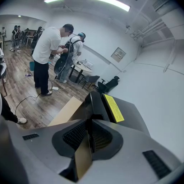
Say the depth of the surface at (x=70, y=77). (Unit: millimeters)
2234 millimeters
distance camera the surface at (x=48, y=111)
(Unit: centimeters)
95.5 centimeters
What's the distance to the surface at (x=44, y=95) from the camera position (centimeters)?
110.5 centimeters
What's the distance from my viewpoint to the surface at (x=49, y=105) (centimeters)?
104.3 centimeters
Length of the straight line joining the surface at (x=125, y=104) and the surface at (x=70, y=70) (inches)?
113.8 inches
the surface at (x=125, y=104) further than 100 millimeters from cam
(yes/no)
yes
